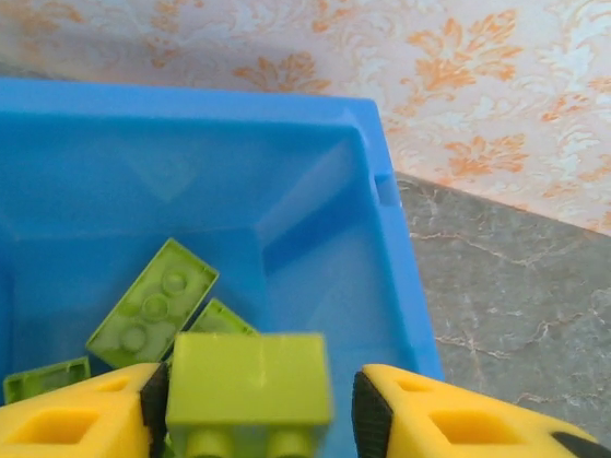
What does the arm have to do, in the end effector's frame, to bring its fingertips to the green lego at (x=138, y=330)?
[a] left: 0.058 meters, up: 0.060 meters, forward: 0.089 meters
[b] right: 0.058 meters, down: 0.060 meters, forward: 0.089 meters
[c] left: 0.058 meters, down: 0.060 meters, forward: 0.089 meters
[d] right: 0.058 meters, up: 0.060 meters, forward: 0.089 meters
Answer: c
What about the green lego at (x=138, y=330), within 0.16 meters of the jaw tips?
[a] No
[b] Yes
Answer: b
